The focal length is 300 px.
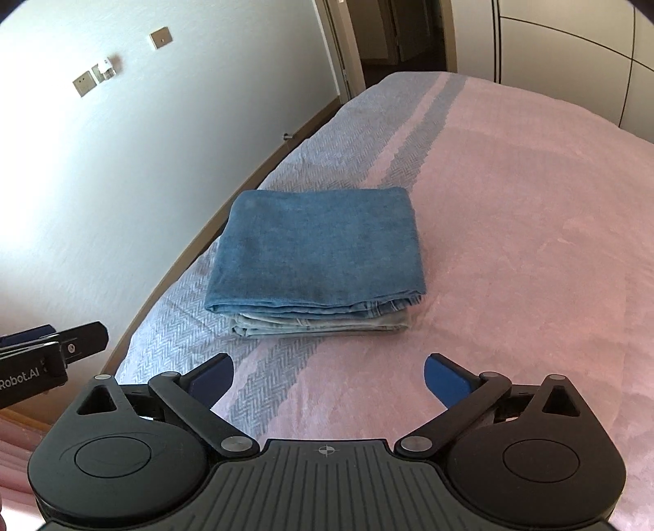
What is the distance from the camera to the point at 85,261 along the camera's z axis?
97.4 cm

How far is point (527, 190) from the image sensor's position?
1.636ft

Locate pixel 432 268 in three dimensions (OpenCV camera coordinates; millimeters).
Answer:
(167, -22, 461)

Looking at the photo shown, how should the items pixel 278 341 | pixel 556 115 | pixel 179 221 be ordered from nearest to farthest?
1. pixel 278 341
2. pixel 556 115
3. pixel 179 221

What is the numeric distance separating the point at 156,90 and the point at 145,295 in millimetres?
968

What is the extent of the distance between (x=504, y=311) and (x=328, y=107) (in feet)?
7.059

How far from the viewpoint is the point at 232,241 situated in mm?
463

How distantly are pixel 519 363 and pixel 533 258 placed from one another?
18.9 centimetres

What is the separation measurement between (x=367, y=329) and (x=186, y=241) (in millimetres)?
1301

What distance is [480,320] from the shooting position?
0.404m

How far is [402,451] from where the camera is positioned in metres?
0.056

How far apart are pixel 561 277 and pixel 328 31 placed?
2211 millimetres

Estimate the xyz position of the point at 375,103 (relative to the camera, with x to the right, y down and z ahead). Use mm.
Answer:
(148, -541, 795)

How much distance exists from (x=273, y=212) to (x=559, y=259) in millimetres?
508

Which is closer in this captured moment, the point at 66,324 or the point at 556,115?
the point at 556,115

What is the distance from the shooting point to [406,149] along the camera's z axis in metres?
0.624

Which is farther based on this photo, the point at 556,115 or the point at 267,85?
the point at 267,85

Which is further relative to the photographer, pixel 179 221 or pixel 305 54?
pixel 305 54

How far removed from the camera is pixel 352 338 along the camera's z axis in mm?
437

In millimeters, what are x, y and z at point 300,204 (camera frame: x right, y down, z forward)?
(-46, -136, 513)

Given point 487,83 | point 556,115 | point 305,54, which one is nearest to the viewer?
point 556,115

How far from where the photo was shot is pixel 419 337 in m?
0.407

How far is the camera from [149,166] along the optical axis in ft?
3.661
